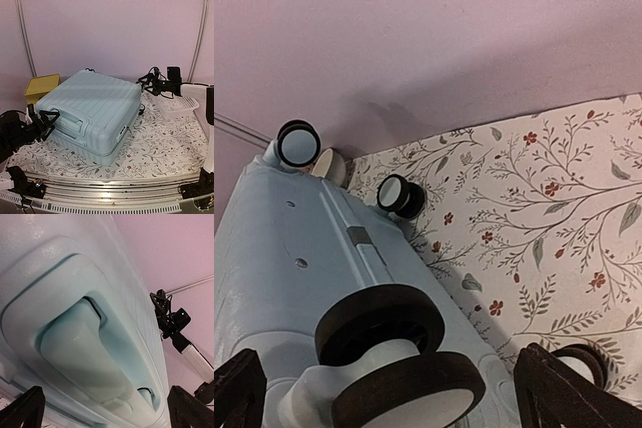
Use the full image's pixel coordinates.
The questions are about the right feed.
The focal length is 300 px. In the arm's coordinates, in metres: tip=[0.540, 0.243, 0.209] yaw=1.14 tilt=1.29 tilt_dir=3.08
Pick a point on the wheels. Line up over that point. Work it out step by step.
Wheels: pixel (385, 330)
Spot straight below the gripper: (582, 367)
Error right in the image ≈ -0.006 m
Error up in the image ≈ 0.016 m
Image right, in the arm's axes = (cos(yaw), sin(yaw)) = (cos(1.14), sin(1.14)) = (0.418, 0.909)
Image up, in the arm's axes = (-sin(yaw), cos(yaw)) = (-0.909, 0.418)
Move = error right * image right + error up * image up = -0.006 * (0.418, 0.909) + 0.016 * (-0.909, 0.418) = (-0.017, 0.001) m
Goal = tip + move = (0.540, 0.243) + (-0.017, 0.001) = (0.523, 0.244) m
Distance to move = sqrt((-0.017)^2 + 0.001^2) = 0.017 m
Lined up before the move (within 0.02 m)? 0.017 < 0.02, so yes
